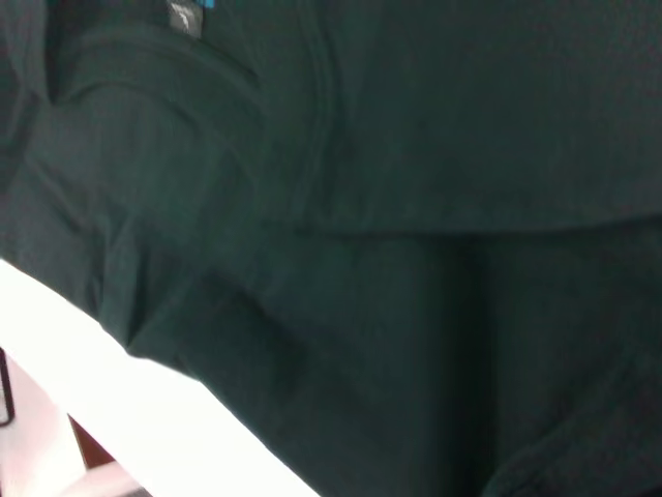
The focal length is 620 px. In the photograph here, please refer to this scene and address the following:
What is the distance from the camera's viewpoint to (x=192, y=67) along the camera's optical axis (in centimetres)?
27.7

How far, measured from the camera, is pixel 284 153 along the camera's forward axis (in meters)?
0.246

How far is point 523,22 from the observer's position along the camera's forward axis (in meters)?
0.191

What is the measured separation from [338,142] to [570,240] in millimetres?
90

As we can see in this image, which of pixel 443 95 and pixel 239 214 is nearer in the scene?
pixel 443 95

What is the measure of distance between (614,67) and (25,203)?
1.009 ft

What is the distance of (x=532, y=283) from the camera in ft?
0.642

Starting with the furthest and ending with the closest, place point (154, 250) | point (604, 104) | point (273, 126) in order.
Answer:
point (154, 250) → point (273, 126) → point (604, 104)

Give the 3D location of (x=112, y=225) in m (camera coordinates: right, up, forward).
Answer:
(-0.110, 0.012, 0.309)

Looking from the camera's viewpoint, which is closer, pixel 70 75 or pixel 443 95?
pixel 443 95

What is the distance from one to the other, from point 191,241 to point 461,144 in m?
0.131

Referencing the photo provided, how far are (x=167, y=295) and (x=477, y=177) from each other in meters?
0.156

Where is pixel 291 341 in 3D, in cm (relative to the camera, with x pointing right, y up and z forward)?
(-1.8, -3.6, 24.7)

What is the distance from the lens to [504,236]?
199 mm

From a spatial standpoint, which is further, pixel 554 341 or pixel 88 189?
pixel 88 189

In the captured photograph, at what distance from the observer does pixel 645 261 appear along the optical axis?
0.581 ft

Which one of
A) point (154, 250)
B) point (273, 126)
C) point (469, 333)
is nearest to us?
point (469, 333)

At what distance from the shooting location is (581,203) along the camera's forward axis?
0.183 metres

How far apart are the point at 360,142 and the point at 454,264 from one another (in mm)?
56

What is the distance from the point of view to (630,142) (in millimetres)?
176

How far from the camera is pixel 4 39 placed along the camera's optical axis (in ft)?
1.178

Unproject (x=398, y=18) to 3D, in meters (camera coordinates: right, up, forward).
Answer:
(0.021, 0.079, 0.216)
